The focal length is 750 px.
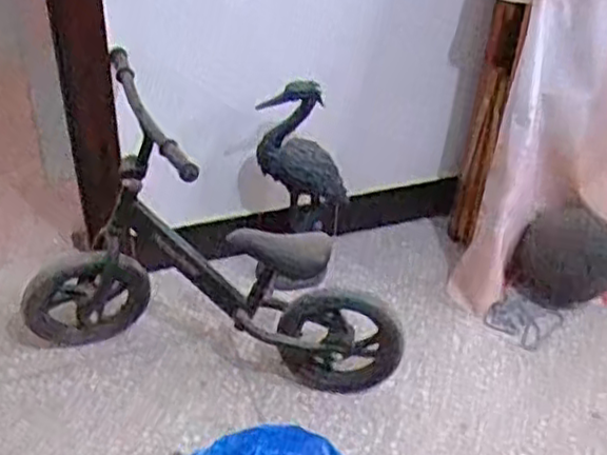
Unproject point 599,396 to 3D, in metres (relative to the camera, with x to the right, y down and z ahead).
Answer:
(0.640, 0.366, 1.622)

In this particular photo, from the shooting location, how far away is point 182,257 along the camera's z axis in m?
1.42

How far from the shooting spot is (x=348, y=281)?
1.58 meters

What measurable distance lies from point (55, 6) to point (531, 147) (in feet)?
3.24

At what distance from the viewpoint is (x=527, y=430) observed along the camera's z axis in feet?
5.01

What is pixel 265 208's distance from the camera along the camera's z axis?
1.76 m

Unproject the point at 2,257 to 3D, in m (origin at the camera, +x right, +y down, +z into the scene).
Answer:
(-0.714, 0.071, 1.781)

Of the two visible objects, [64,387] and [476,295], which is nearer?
[64,387]

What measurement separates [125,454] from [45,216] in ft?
2.56

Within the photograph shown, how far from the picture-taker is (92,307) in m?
1.53

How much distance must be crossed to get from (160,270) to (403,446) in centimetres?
63.2

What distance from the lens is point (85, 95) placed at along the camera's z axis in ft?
4.95

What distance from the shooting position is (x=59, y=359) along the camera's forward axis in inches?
61.17

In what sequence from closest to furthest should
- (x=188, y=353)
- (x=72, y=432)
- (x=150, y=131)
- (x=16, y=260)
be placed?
(x=150, y=131) < (x=72, y=432) < (x=188, y=353) < (x=16, y=260)

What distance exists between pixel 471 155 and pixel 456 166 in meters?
0.07

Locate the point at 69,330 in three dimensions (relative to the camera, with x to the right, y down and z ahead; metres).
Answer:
(-0.481, 0.211, 1.539)

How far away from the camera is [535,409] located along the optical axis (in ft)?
5.14

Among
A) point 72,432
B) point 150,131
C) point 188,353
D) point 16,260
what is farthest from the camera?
point 16,260

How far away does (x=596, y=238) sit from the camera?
5.753ft

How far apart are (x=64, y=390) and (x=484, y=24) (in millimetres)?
1102

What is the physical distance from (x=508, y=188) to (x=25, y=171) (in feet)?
4.19

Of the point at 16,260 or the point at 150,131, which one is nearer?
the point at 150,131

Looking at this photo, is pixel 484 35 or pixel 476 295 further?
pixel 476 295
